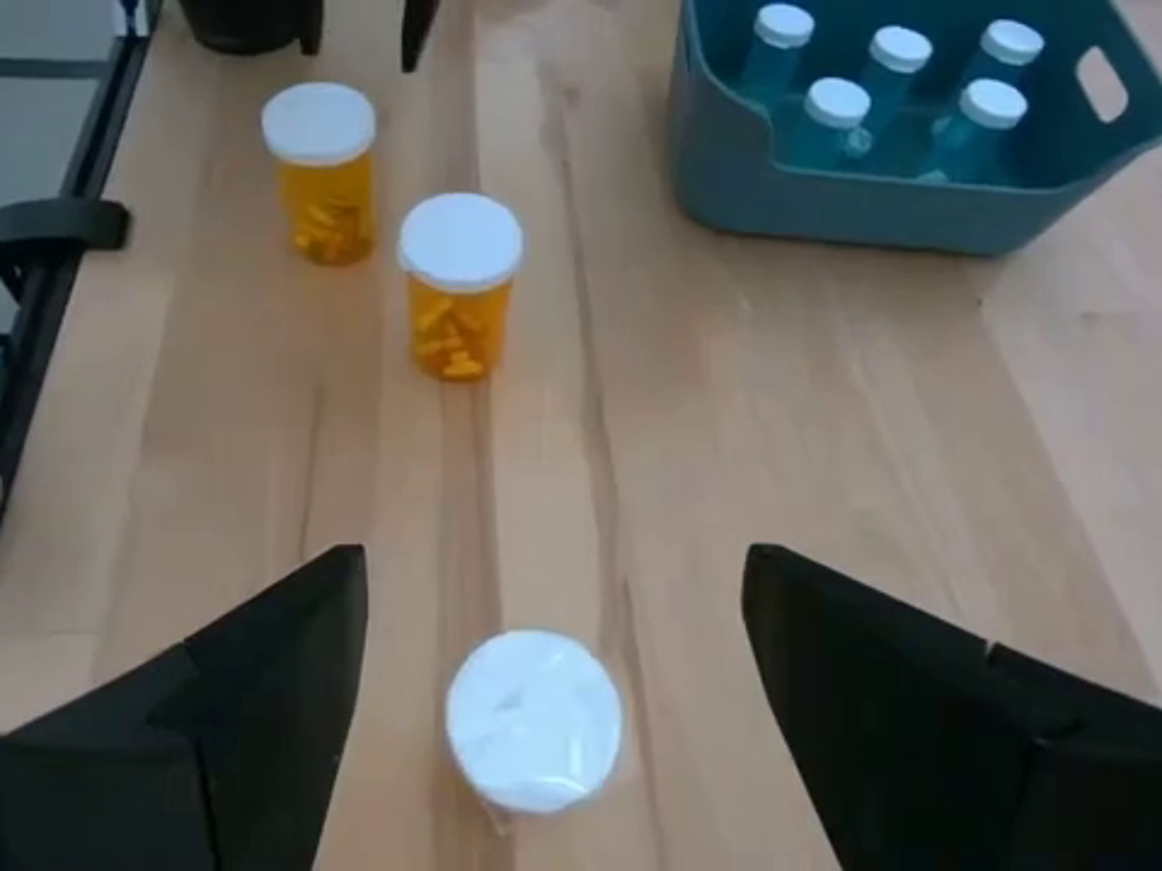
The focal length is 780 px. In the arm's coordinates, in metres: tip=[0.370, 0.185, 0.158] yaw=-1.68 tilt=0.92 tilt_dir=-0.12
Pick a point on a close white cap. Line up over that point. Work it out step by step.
Close white cap: pixel (536, 717)
Going straight down, the gripper lands at: (515, 727)
Error right in the picture ≈ 0.006 m
Error up in the picture ≈ 0.003 m
Picture right, in the arm's axes = (cos(yaw), sin(yaw)) = (cos(-1.68), sin(-1.68)) = (-0.109, -0.994)
Picture up, in the arm's axes = (-sin(yaw), cos(yaw)) = (0.994, -0.109)
Move = error right × picture right + error up × picture up = 0.006 × (-0.109, -0.994) + 0.003 × (0.994, -0.109) = (0.002, -0.006) m
Target = tip + move = (0.370, 0.185) + (0.002, -0.006) = (0.372, 0.179) m
Length of the move = √(0.002² + (-0.006)²) = 0.006 m
Lined up already (within 0.02 m)? 0.006 < 0.02, so yes
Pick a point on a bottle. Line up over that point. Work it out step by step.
Bottle: pixel (993, 107)
Going straight down, the gripper lands at: (515, 727)
Error right in the picture ≈ 0.219 m
Error up in the picture ≈ 0.265 m
Picture right, in the arm's axes = (cos(yaw), sin(yaw)) = (cos(-1.68), sin(-1.68)) = (-0.109, -0.994)
Picture up, in the arm's axes = (-sin(yaw), cos(yaw)) = (0.994, -0.109)
Move = error right × picture right + error up × picture up = 0.219 × (-0.109, -0.994) + 0.265 × (0.994, -0.109) = (0.240, -0.247) m
Target = tip + move = (0.370, 0.185) + (0.240, -0.247) = (0.610, -0.062) m
Length of the move = √(0.240² + (-0.247)²) = 0.344 m
Lined up already (within 0.02 m)? 0.344 ≥ 0.02, so no
